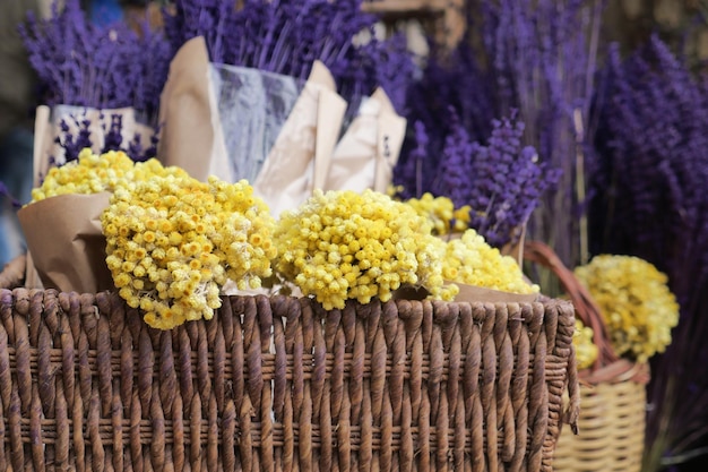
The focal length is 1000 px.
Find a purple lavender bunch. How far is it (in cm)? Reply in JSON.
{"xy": [483, 176], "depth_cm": 82.8}
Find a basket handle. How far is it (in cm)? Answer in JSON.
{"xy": [576, 298], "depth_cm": 86.9}
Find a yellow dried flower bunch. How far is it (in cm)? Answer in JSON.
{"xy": [359, 247], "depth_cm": 65.6}
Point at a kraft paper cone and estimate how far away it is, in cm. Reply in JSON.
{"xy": [303, 145], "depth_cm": 86.5}
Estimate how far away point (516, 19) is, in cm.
99.2
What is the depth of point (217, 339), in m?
0.666
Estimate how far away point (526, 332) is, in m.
0.687
